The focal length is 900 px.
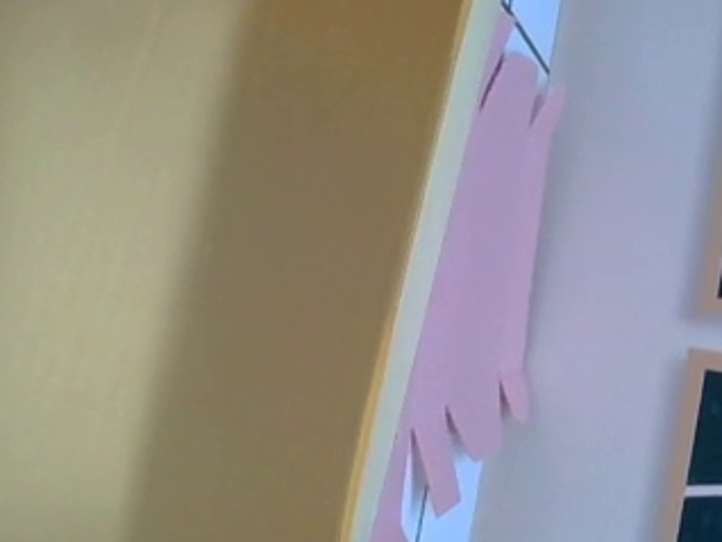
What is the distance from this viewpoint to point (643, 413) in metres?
0.549

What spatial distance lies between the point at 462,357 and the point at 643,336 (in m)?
0.149

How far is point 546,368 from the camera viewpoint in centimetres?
57.3

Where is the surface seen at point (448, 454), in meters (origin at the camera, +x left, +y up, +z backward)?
(-0.043, -0.091, -0.445)

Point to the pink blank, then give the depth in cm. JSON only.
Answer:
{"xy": [475, 305], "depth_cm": 47.5}

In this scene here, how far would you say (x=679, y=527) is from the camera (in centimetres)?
53.4

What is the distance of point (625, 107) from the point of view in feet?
1.889

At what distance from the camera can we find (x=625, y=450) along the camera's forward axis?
55.0cm

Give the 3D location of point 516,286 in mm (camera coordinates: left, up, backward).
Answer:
(-92, -10, -545)

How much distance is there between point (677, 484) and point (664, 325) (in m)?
0.094

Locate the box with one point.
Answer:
(32,305)

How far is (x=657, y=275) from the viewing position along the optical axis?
55.6cm

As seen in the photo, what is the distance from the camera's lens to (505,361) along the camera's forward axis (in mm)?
542

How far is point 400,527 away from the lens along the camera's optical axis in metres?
0.414

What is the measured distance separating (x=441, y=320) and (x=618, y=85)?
0.791ft

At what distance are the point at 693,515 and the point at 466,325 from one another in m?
0.192
